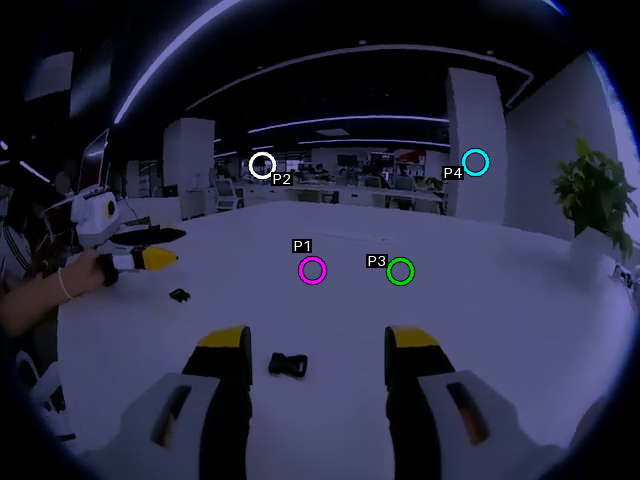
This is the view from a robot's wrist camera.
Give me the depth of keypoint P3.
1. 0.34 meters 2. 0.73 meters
1
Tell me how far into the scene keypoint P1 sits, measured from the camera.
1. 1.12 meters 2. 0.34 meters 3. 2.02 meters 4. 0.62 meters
2
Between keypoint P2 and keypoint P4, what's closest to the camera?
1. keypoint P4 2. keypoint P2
1
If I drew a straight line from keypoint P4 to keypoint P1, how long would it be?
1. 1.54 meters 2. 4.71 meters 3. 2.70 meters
3
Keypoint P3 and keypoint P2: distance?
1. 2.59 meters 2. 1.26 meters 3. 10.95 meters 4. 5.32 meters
4
